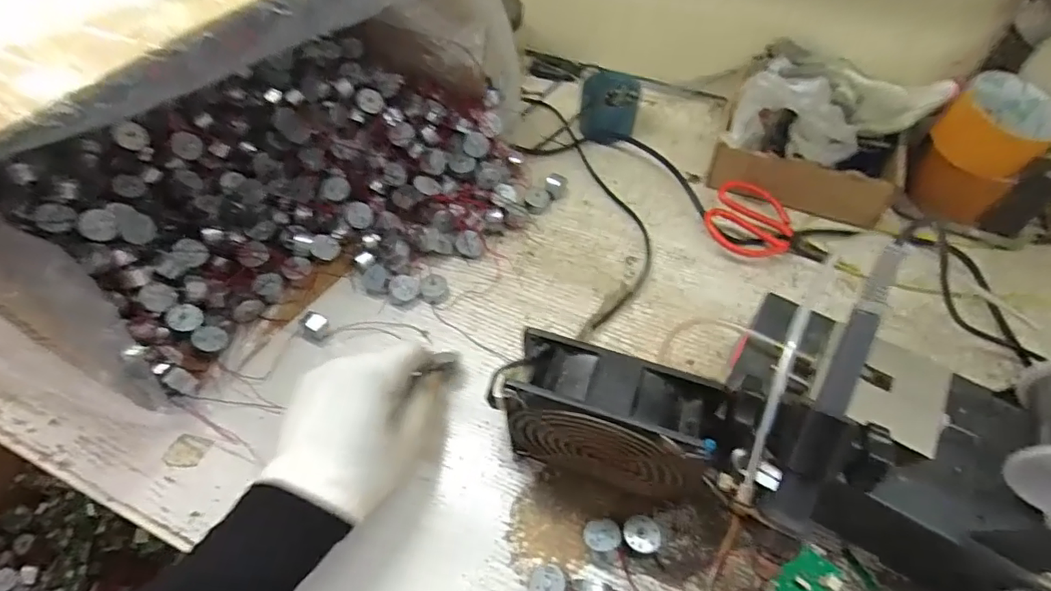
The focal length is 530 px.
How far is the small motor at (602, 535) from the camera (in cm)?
34.7
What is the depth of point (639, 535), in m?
0.342
